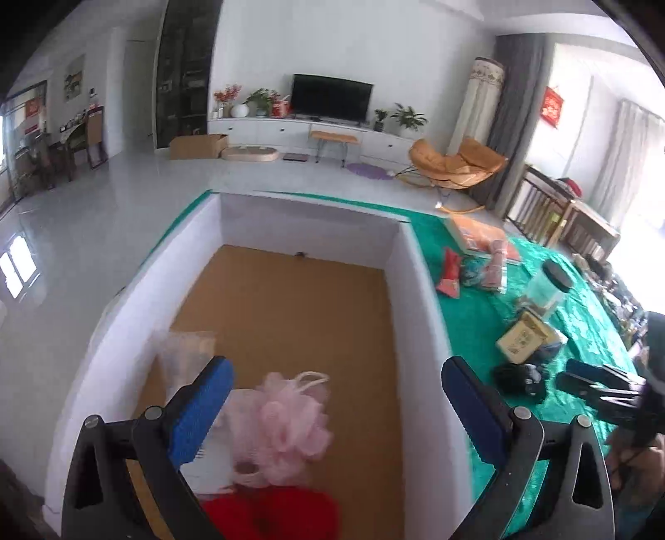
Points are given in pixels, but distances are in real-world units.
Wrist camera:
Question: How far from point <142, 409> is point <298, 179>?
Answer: 2162 mm

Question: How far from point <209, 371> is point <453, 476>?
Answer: 170 mm

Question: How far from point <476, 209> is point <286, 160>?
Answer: 2040 mm

